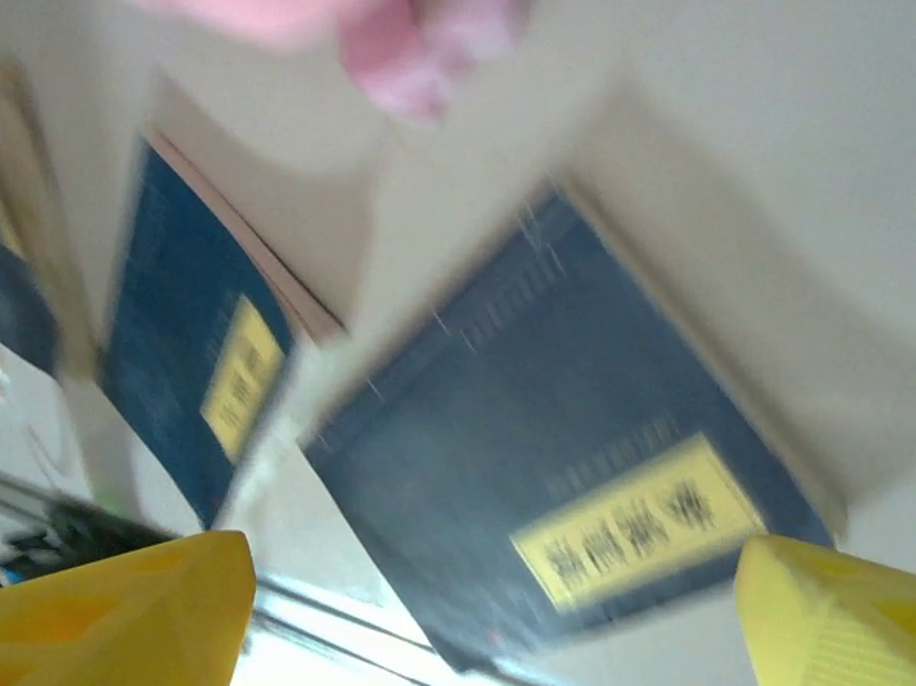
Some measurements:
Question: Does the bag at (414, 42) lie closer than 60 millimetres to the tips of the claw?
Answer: no

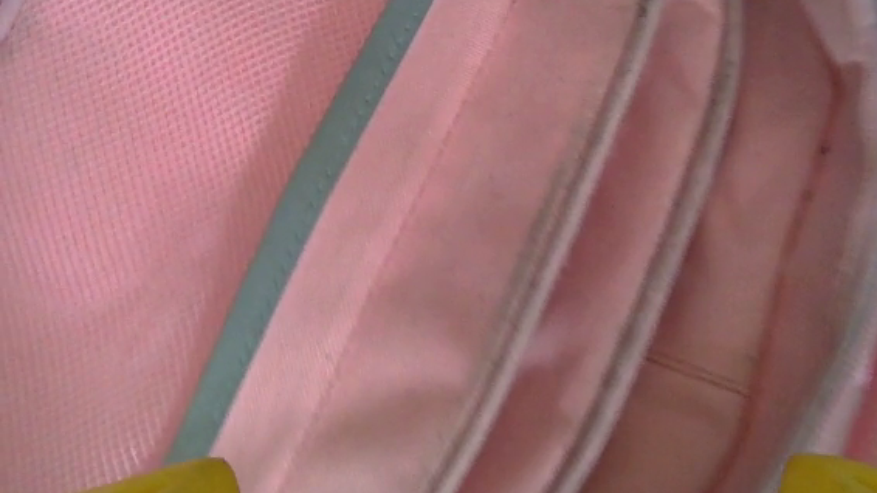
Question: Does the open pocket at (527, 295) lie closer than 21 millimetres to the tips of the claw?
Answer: no

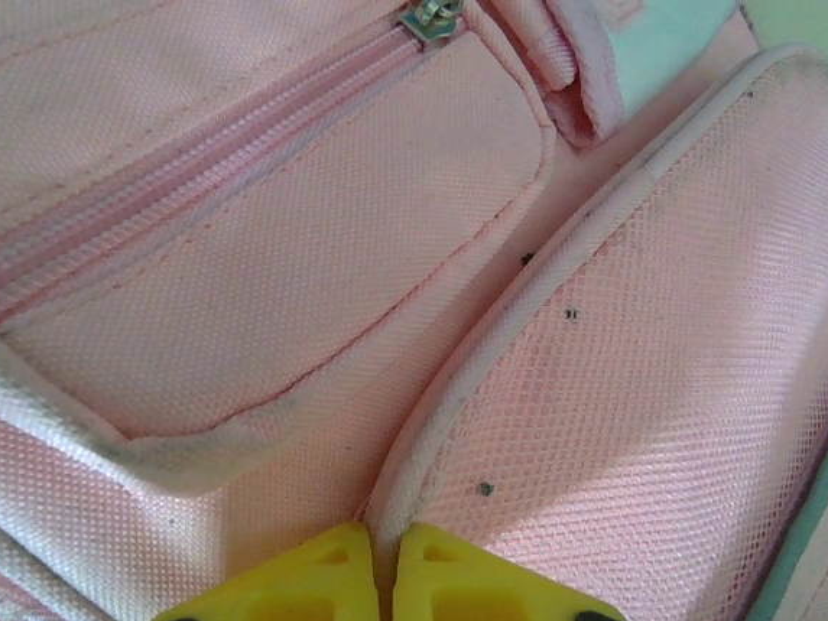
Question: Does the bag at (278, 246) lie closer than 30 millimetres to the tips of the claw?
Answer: no

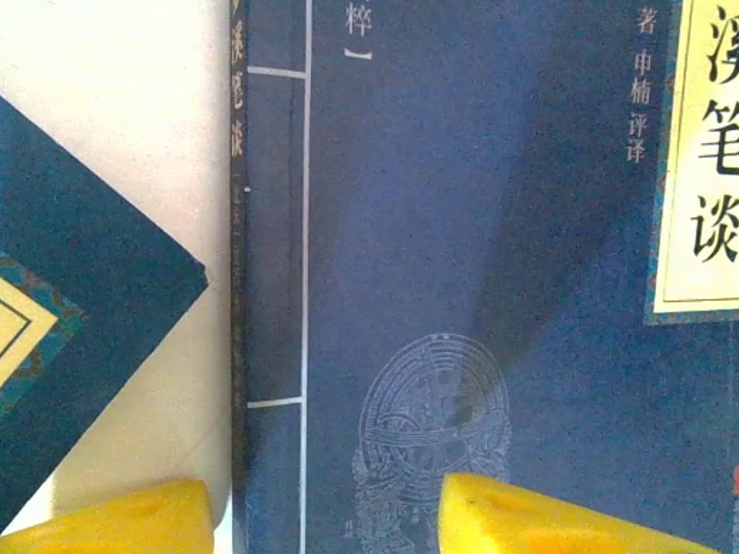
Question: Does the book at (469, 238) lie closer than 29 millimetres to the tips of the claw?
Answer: no

